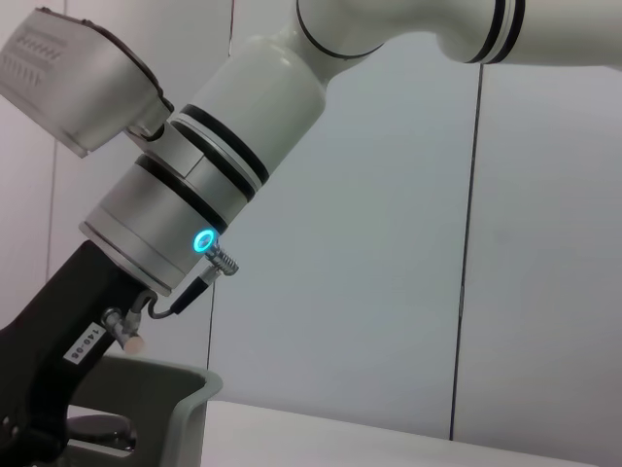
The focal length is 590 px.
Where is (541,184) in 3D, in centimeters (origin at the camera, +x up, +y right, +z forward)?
(7.3, 32.4, 81.6)

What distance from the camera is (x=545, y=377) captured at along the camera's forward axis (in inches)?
31.63

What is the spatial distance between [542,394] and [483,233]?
0.23 metres

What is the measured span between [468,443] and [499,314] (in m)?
0.18

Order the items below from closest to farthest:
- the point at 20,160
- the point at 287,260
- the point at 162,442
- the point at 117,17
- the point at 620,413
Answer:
the point at 162,442
the point at 20,160
the point at 117,17
the point at 620,413
the point at 287,260

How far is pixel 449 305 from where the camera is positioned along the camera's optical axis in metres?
0.84

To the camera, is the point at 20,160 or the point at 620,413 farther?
the point at 620,413

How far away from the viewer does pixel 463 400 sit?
831 millimetres

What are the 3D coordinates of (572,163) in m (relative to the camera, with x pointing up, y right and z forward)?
(0.099, 0.362, 0.807)

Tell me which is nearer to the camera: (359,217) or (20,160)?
(20,160)

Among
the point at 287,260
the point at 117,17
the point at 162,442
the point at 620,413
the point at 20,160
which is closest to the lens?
the point at 162,442

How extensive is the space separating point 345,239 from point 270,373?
0.23 meters

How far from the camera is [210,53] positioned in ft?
2.90

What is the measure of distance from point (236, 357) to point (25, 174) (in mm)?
474

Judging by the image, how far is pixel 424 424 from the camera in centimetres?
84.4

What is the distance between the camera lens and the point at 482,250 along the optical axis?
0.83m

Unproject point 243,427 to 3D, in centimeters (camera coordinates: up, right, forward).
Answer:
(-25.5, -8.2, 79.9)

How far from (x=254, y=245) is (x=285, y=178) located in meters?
0.12

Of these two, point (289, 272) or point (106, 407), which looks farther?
point (289, 272)

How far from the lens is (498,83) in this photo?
83.8cm

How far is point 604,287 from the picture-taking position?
0.79m

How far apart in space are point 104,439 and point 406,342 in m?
0.52

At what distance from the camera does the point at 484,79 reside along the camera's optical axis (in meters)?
0.84
